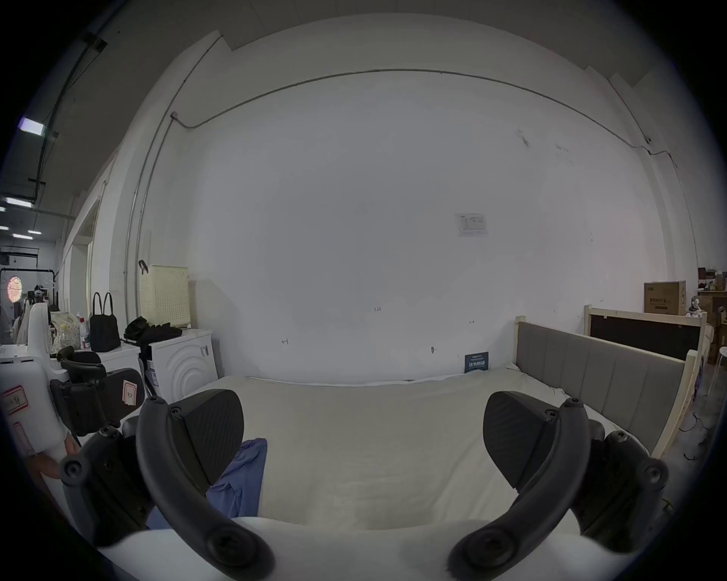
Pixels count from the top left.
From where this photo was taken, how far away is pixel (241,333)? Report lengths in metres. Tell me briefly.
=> Roughly 1.44 m.
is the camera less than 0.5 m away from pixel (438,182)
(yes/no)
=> No
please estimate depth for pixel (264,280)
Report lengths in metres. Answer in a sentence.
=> It's about 1.42 m away.
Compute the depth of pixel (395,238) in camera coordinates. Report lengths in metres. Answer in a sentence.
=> I'd say 1.34 m.
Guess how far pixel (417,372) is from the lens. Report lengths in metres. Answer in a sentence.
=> The depth is 1.31 m.
